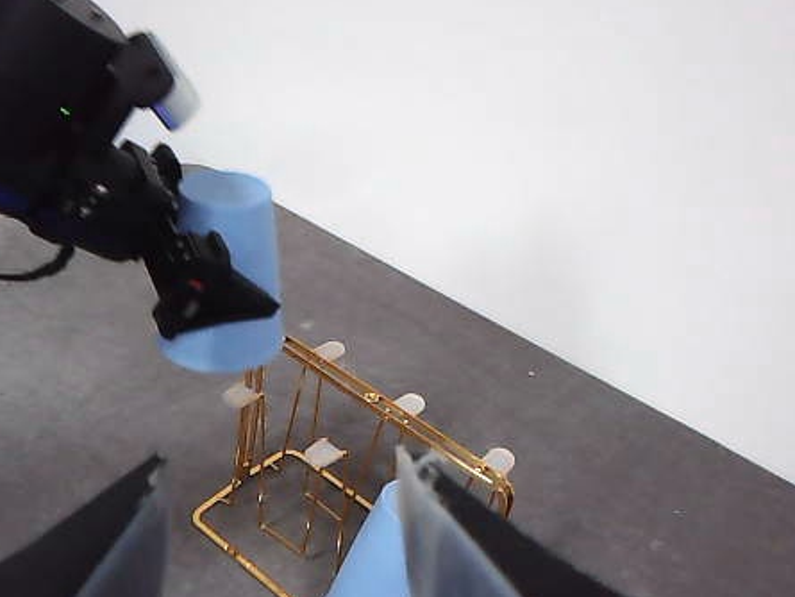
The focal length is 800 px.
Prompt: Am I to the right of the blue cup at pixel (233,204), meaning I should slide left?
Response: yep

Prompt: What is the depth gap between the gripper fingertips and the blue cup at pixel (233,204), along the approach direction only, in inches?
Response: The fingertips would draw level with the blue cup at pixel (233,204) after a forward move of 12.7 inches.

